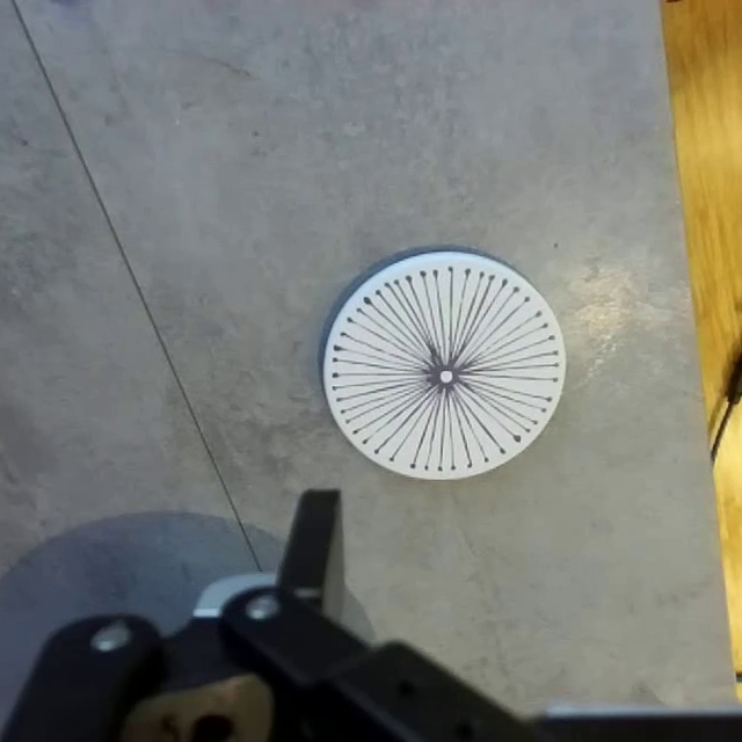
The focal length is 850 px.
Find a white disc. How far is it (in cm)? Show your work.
Location: (443, 363)
Edge pixels: (344, 431), (543, 299)
Span in the image = √((543 - 344)² + (431 - 299)²) = 239 px
Real span ≈ 10.3 cm
Depth = focal length × real span / span in the image = 850 × 10.3 / 239 = 36.6 cm
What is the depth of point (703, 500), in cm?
41.0
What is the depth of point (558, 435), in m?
0.39
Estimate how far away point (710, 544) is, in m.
0.42
